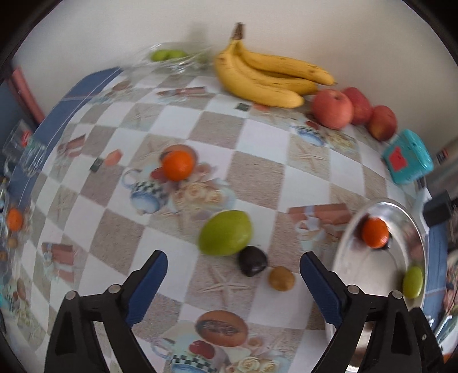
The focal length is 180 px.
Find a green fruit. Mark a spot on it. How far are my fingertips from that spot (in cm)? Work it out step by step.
Where the fingertips would meet: at (231, 248), depth: about 13.1 cm
Green fruit: at (228, 232), depth: about 14.8 cm
Ahead = object depth - fingertip depth = 14.8 - 13.1 = 1.7 cm
Right of the fingertips: about -0.3 cm
Down from the fingertips: about -0.9 cm
Total distance = sqrt(ahead^2 + right^2 + down^2) = sqrt(1.7^2 + (-0.3)^2 + (-0.9)^2) = 1.9 cm
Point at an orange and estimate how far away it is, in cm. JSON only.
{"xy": [179, 162], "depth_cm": 17.6}
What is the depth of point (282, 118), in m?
0.247
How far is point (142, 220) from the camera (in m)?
0.180
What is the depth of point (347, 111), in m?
0.209
